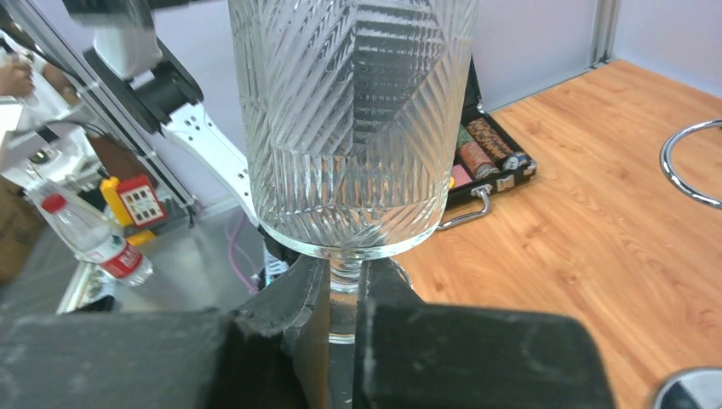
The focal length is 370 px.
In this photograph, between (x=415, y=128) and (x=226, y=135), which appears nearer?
(x=415, y=128)

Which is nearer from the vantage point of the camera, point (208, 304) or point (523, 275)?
point (523, 275)

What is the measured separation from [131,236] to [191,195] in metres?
0.159

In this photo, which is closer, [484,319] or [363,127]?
[484,319]

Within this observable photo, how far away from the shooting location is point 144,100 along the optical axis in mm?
487

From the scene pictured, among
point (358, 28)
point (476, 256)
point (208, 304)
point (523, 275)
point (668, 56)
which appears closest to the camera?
point (358, 28)

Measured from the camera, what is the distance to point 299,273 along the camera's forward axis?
0.336 ft

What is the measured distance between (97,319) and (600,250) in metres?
0.591

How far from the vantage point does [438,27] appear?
0.081 metres

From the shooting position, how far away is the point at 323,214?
9.9cm

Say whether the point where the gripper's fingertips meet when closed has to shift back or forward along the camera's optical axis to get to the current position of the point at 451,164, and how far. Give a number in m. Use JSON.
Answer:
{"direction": "back", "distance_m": 0.038}

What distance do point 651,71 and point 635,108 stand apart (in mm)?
135

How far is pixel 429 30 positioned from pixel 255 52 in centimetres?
4.0

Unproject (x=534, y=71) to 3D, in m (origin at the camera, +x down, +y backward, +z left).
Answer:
(-0.306, -0.846, -0.413)

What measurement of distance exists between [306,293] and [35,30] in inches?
29.77

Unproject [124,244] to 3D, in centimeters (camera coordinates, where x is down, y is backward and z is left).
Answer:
(8.0, -69.8, 44.8)

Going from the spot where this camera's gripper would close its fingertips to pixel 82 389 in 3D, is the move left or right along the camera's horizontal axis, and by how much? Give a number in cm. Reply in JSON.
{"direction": "left", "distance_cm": 1.7}

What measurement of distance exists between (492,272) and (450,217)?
12.4cm

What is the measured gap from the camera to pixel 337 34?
3.06 inches

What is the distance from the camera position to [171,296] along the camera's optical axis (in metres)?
0.685

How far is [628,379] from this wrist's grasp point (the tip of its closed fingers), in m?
0.418

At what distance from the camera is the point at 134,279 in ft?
2.382

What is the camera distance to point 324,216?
99mm

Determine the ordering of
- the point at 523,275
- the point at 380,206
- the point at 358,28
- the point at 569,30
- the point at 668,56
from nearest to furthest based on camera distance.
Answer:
the point at 358,28
the point at 380,206
the point at 523,275
the point at 668,56
the point at 569,30

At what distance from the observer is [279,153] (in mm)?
95

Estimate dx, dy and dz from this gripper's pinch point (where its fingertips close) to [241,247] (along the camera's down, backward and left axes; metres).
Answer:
(0.072, -0.578, 0.225)

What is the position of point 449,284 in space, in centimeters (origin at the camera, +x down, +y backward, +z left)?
(11.9, -53.3, -13.5)
